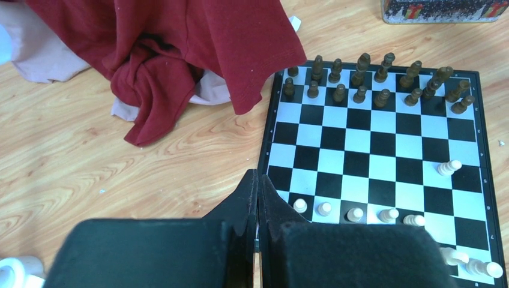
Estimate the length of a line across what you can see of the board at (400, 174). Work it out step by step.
True size ≈ 28.0 cm
Endpoints: (259, 165), (492, 181)
Size in pixels = sqrt((492 - 259)^2 + (181 - 165)^2) = 234 px
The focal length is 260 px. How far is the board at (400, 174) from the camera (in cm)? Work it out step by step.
Distance = focal length * true size / size in pixels = 260 * 28.0 / 234 = 31.1 cm
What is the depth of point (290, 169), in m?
0.339
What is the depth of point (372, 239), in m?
0.033
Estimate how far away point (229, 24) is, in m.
0.202
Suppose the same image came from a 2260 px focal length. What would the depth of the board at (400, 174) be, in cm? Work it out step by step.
Distance = focal length * true size / size in pixels = 2260 * 28.0 / 234 = 270.4 cm
